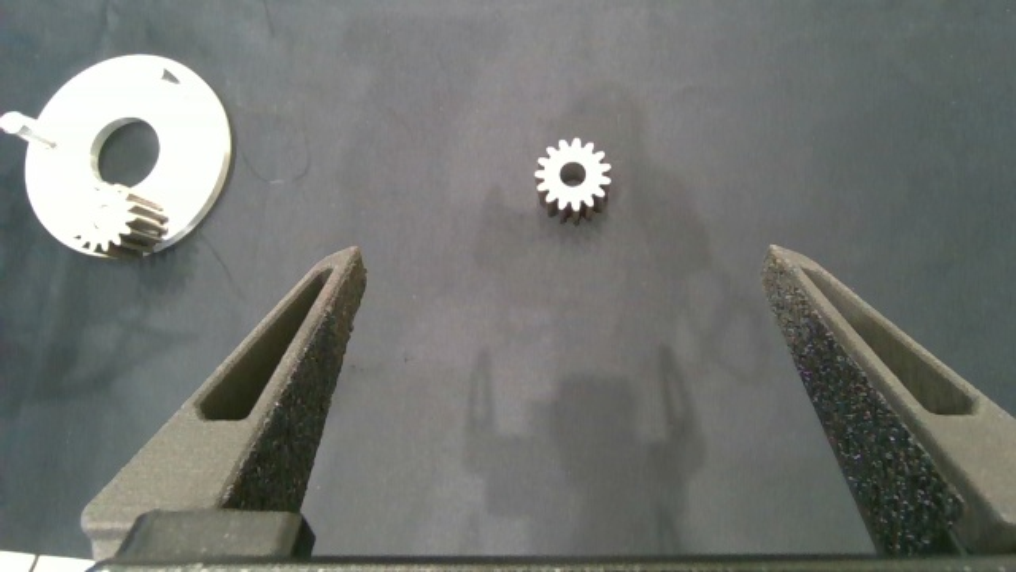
Q1. For this image, determine the depth of the gear at pixel (573, 181). Tell me briefly.
A1. Looks like 30 centimetres.

Q2. Set the gripper width for the gear at pixel (573, 181): how wide is it? Tell me briefly.
A2. Around 4 centimetres, I'd say.

